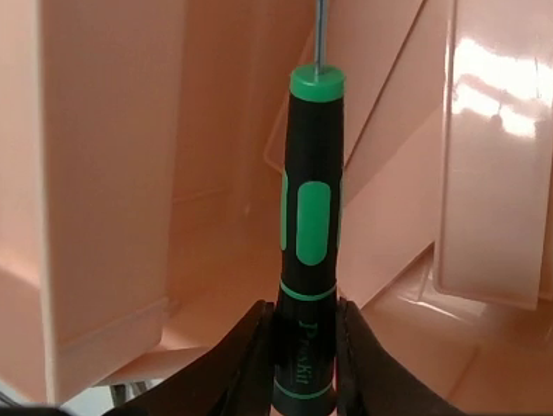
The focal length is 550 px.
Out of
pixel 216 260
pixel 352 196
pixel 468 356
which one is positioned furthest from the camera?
pixel 216 260

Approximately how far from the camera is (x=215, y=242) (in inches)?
11.83

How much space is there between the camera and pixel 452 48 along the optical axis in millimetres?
212

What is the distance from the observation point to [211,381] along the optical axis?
0.293 ft

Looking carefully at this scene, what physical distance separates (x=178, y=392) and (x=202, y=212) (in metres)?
0.211

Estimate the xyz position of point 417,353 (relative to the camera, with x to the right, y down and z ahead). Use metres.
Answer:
(0.063, 0.064, 0.236)

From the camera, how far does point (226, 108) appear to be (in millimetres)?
282

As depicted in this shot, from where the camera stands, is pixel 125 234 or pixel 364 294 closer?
pixel 125 234

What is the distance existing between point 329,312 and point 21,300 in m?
0.132

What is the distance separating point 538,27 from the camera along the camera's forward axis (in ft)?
0.642

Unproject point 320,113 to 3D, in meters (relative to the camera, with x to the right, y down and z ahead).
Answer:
(0.008, -0.017, 0.101)

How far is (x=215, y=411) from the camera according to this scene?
7.6 cm

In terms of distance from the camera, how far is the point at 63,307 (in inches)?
5.80

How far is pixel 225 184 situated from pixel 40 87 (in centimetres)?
17.4

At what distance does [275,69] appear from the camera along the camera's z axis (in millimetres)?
278

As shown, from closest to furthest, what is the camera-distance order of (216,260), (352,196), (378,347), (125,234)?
(378,347)
(125,234)
(352,196)
(216,260)

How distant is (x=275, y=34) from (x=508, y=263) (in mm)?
154

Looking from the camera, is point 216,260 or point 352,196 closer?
point 352,196

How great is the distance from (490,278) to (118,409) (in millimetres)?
174

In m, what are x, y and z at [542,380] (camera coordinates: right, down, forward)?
(0.113, 0.073, 0.219)

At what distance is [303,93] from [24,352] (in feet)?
0.438

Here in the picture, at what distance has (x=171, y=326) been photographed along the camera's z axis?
8.76 inches
